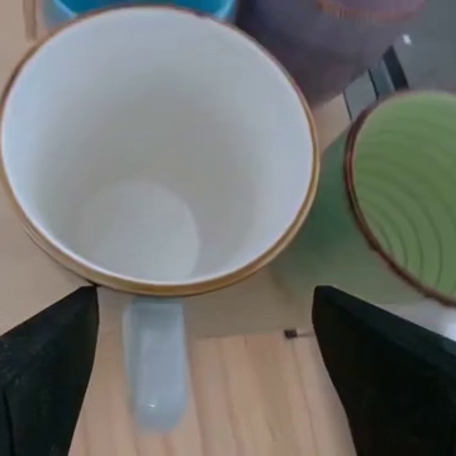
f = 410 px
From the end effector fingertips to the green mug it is 134 millimetres.
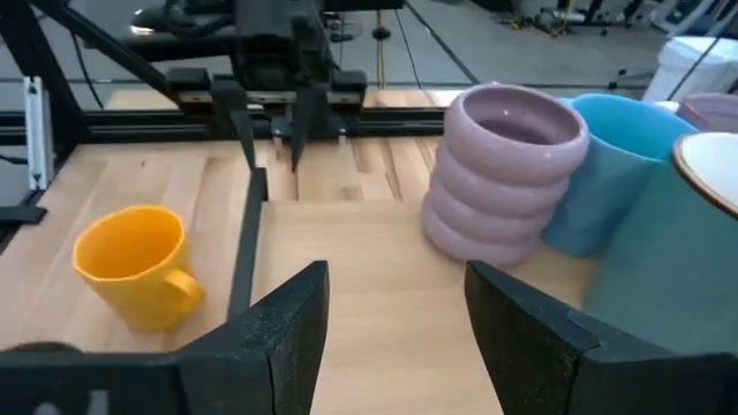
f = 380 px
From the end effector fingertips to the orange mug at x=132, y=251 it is 342 millimetres.
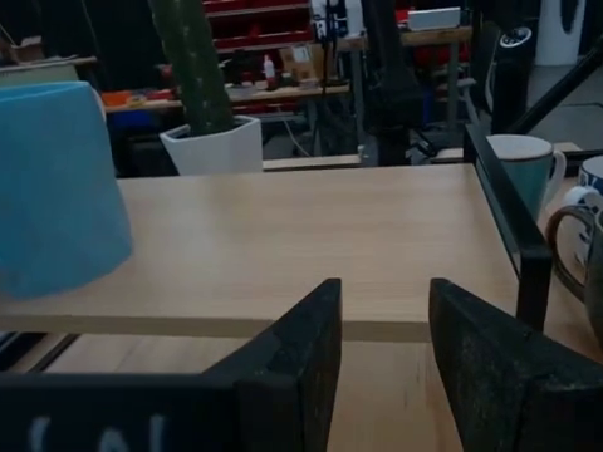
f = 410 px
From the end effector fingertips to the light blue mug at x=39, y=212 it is 179 millimetres.
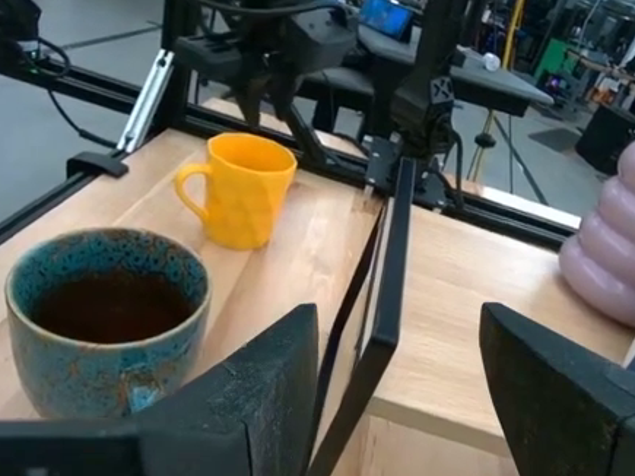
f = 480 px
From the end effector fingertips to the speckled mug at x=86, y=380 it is 190 millimetres.
